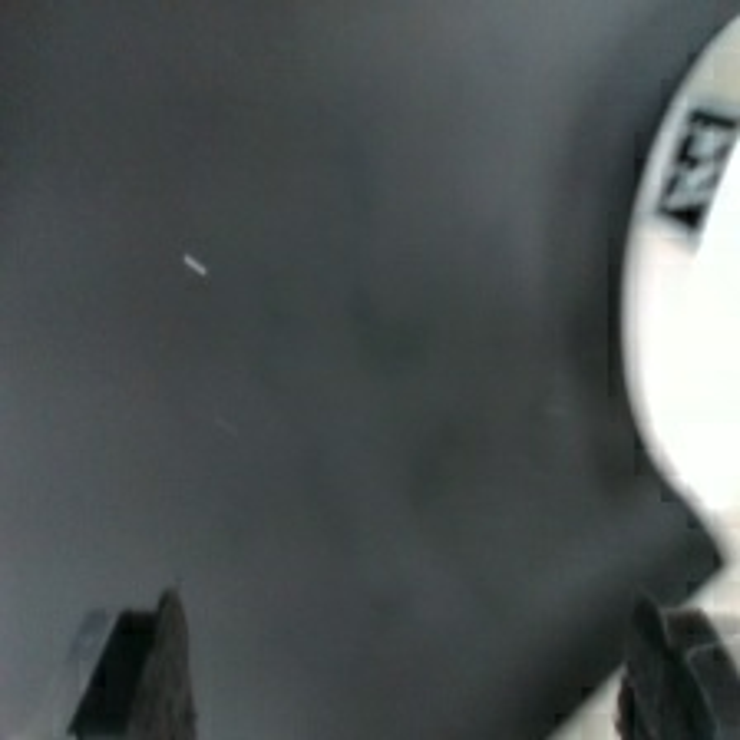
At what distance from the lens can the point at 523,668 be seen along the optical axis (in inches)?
7.49

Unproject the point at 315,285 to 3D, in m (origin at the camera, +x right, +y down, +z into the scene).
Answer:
(-0.018, -0.013, 0.157)

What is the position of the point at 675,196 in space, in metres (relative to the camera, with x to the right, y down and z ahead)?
(0.088, -0.028, 0.153)

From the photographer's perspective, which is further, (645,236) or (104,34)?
(645,236)

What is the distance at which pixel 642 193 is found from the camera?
0.16 m

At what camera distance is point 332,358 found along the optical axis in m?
0.16

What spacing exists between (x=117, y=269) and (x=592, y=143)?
0.466 ft

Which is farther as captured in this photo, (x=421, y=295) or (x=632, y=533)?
(x=632, y=533)

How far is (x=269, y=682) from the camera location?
0.591 ft

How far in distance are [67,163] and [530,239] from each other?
0.13 m

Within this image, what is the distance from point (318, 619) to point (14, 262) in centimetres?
10.9

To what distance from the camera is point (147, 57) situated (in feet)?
0.46

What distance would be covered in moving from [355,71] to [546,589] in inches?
4.69

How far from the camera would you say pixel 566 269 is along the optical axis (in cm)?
16.5

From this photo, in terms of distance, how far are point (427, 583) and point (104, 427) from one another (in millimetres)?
107

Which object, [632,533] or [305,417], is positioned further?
[632,533]

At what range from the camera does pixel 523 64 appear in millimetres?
152

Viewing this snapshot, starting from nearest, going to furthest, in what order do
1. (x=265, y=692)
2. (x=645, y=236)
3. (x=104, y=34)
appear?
(x=104, y=34) < (x=645, y=236) < (x=265, y=692)

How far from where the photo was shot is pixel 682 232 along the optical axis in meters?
0.15

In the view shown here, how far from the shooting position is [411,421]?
16.9 cm

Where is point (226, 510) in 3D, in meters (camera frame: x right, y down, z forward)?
(-0.048, 0.026, 0.167)

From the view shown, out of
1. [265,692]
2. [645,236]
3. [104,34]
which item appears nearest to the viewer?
[104,34]

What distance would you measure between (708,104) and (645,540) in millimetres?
85
